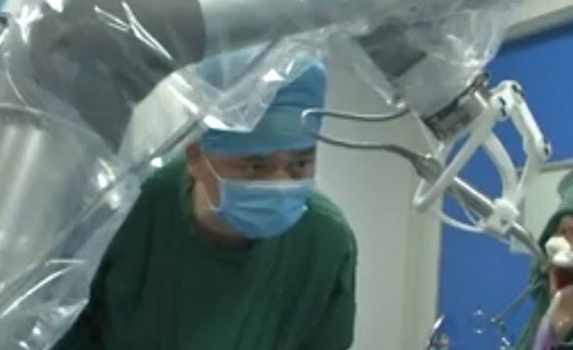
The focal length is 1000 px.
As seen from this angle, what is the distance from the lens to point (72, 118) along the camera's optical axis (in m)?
0.61

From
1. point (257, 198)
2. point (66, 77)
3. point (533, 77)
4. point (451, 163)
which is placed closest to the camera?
point (66, 77)

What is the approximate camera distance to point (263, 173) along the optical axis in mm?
1188

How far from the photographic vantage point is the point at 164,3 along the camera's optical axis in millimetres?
620

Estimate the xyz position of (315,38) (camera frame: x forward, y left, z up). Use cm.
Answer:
(69, -2, 9)

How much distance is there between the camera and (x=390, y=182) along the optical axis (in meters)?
3.05

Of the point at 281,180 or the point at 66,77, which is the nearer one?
the point at 66,77

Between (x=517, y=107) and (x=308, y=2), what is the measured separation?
0.19m

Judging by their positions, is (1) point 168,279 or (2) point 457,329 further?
(2) point 457,329

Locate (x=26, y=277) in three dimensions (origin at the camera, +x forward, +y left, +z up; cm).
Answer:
(59, 15, -6)

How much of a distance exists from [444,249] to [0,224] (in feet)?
8.13

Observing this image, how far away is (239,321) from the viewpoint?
1.27 meters

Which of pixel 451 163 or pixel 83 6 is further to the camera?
pixel 451 163

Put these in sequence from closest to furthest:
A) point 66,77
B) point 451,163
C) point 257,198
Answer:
point 66,77 → point 451,163 → point 257,198

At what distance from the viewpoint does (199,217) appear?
50.0 inches

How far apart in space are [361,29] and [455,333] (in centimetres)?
226

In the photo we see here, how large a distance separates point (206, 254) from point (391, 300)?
6.08 ft

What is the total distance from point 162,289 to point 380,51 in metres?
0.60

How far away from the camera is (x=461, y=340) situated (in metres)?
2.84

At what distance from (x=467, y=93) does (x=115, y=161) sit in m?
0.27

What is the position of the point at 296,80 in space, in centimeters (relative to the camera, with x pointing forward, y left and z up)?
(104, -1, 10)

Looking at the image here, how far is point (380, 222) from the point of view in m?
3.03

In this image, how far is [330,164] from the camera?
2945mm
